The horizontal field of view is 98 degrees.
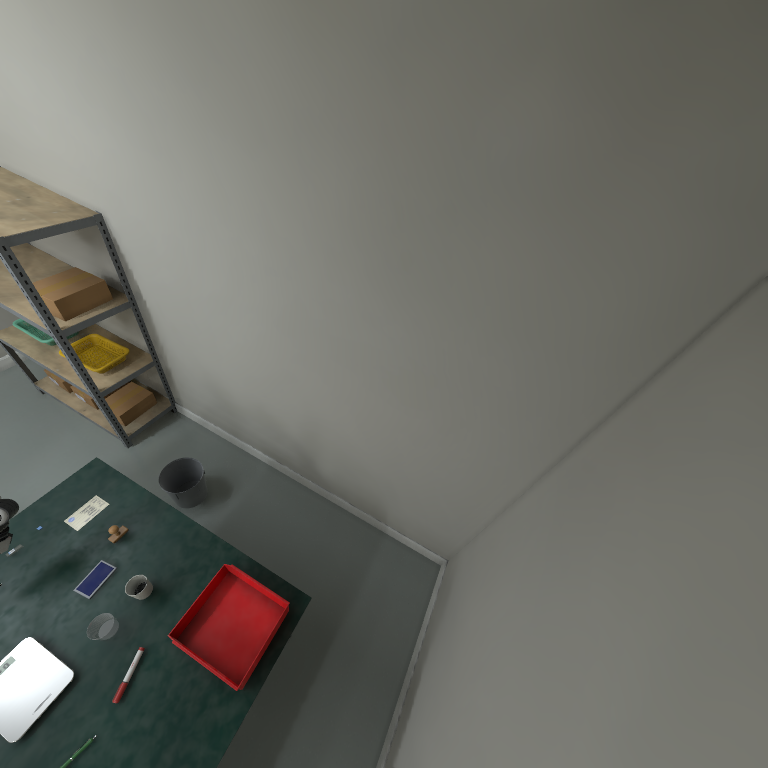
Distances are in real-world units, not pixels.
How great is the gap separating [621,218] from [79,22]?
1.708 m

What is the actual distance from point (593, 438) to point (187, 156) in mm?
1699

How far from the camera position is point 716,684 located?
1.472ft

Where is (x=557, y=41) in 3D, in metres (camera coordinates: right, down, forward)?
(0.336, -0.663, 0.640)

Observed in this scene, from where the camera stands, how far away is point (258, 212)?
1.177m

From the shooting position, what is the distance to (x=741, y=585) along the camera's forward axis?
47.6cm

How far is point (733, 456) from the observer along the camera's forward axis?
1.915ft

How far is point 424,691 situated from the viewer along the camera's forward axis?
1.462 m

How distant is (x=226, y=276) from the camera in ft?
4.758

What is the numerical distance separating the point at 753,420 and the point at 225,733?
1.596 m

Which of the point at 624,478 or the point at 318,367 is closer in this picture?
the point at 624,478

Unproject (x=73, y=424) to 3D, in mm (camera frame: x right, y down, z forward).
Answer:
(-2233, 291, 2379)

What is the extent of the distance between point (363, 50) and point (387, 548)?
2.382 metres

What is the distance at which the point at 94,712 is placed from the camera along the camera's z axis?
1.005 metres

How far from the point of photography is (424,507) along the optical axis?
6.195 feet

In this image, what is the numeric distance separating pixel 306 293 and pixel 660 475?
3.999 ft

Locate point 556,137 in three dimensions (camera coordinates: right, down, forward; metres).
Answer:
(0.377, -0.538, 0.722)

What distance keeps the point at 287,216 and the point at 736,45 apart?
1.091m

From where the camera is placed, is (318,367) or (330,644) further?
(330,644)

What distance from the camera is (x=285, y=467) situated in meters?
2.371

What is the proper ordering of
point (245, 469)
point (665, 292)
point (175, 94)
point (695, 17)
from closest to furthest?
point (695, 17), point (665, 292), point (175, 94), point (245, 469)

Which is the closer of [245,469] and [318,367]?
[318,367]

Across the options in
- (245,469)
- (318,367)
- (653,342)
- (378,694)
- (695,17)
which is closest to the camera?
(695,17)
